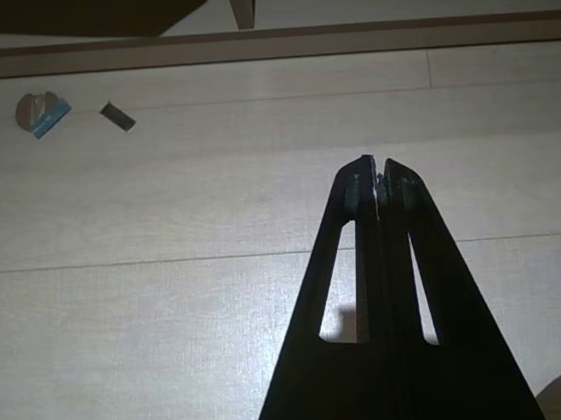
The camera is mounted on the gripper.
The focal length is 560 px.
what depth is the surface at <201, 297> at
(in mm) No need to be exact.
653 mm
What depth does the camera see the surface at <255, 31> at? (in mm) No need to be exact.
649 mm
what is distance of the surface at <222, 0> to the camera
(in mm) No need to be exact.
652 mm
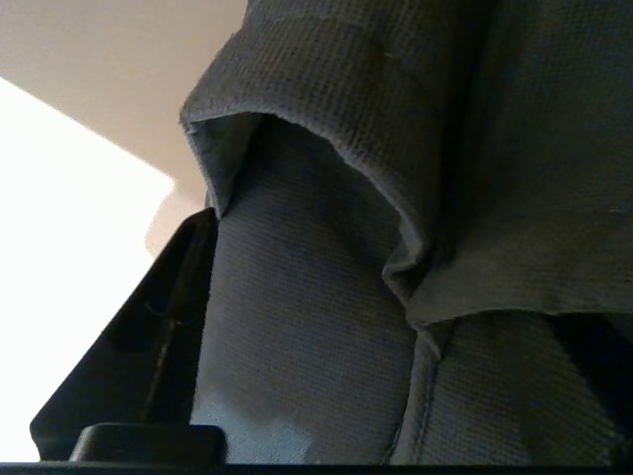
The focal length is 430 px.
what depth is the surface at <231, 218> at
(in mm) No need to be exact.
131 mm
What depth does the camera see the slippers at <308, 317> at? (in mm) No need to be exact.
123 mm
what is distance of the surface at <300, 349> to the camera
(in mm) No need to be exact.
124 mm
